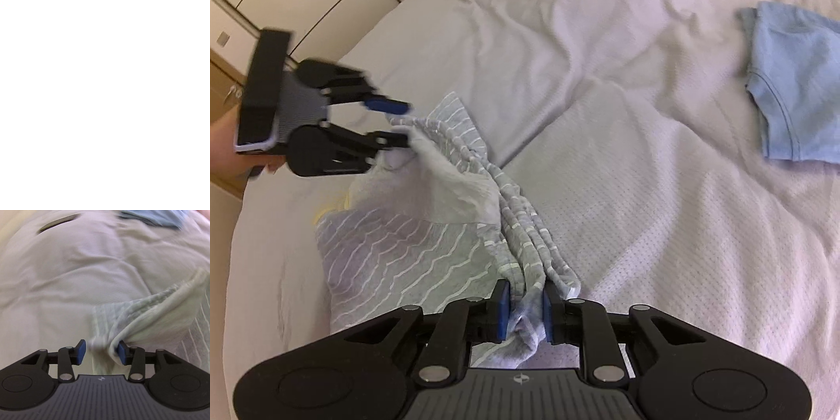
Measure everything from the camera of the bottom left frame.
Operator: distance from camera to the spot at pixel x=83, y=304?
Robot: About 244 mm
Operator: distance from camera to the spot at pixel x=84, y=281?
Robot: About 264 mm
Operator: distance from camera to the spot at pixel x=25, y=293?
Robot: About 323 mm
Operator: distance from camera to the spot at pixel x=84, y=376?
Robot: About 61 mm
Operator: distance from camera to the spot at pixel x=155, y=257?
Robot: About 228 mm
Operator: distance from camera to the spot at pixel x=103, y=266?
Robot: About 262 mm
